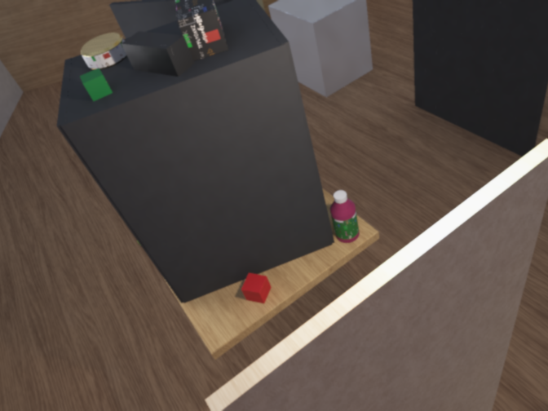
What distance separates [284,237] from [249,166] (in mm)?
237

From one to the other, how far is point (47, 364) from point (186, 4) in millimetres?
1996

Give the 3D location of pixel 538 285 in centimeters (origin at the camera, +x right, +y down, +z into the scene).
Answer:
(109.6, 33.3, 186.4)

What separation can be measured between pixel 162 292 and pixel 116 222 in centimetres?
70.0

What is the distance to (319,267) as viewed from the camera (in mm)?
1114

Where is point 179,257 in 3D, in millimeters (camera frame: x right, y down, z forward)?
(-212, 117, 1031)

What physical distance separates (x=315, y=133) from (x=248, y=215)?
6.612ft

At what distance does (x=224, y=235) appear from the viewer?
1.03m

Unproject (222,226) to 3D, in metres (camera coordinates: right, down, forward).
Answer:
(-0.114, 0.046, 1.007)

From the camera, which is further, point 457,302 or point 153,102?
point 153,102

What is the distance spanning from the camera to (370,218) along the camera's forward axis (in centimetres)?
233.3

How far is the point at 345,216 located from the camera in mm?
1076

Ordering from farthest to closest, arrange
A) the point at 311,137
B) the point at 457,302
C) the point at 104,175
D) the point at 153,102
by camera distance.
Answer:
the point at 311,137, the point at 104,175, the point at 153,102, the point at 457,302

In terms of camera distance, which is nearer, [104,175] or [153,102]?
[153,102]

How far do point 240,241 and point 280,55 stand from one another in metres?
0.44

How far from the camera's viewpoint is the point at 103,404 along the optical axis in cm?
197.1

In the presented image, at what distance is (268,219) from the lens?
1034mm

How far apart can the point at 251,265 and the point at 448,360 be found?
0.51m

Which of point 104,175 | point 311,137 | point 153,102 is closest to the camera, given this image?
point 153,102

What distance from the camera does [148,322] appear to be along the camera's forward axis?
221.5 cm

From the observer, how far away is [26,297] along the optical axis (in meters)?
2.53

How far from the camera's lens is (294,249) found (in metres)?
1.12
